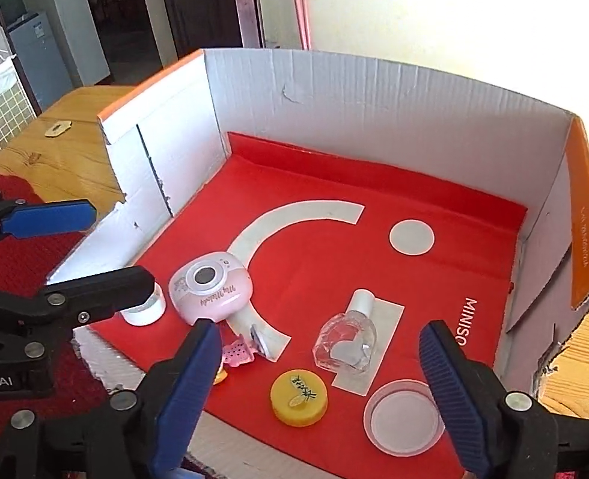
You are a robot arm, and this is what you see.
the point at (x=476, y=47) distance from lens: 93 centimeters
distance from camera to the point at (x=277, y=398): 17 centimeters
viewer distance to the point at (x=208, y=64): 26 centimeters
